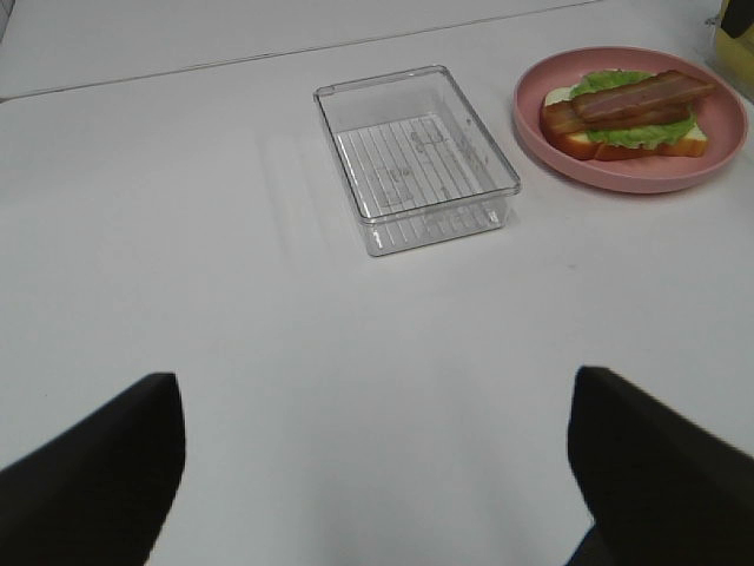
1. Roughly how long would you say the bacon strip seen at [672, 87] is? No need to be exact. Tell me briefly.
About 122 millimetres, I think.
